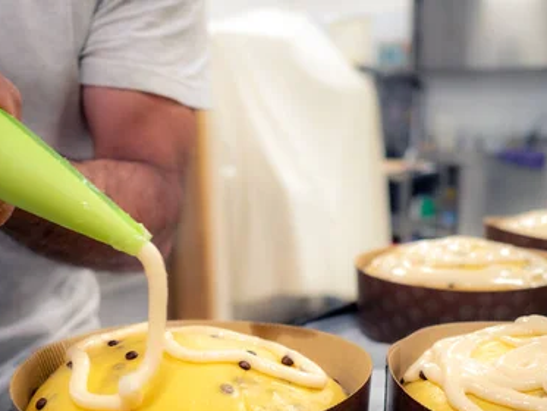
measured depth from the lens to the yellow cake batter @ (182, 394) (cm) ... 68.2
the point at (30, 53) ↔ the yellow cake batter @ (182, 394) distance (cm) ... 33.5
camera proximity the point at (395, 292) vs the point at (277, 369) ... point at (277, 369)
